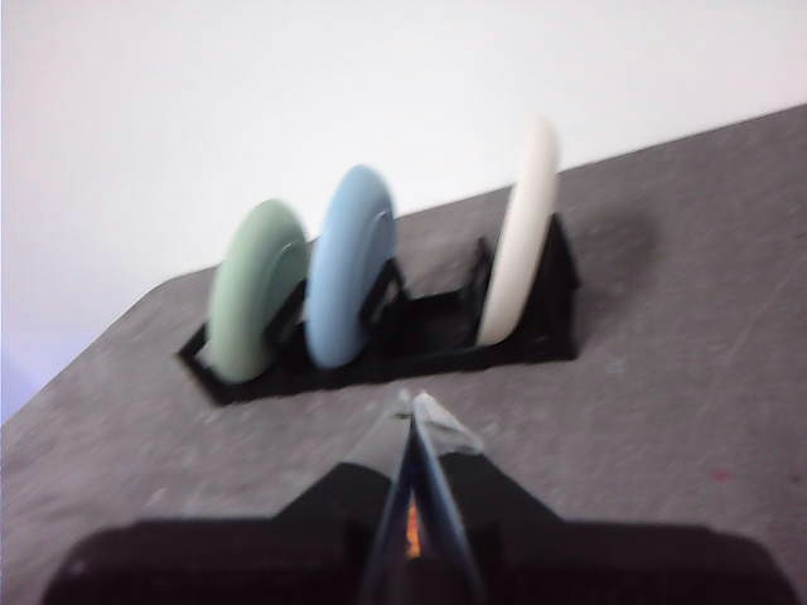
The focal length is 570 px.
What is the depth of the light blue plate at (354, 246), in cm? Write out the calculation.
Actual size ≈ 17.8 cm
Edge pixels: (317, 365), (378, 175)
Size in pixels = √((378 - 317)² + (365 - 175)²) = 200 px
Distance = focal length · actual size / size in pixels = 570 · 17.8 / 200 = 50.7 cm
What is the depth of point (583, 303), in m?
0.522
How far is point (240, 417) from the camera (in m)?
0.596
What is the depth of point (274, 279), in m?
0.568
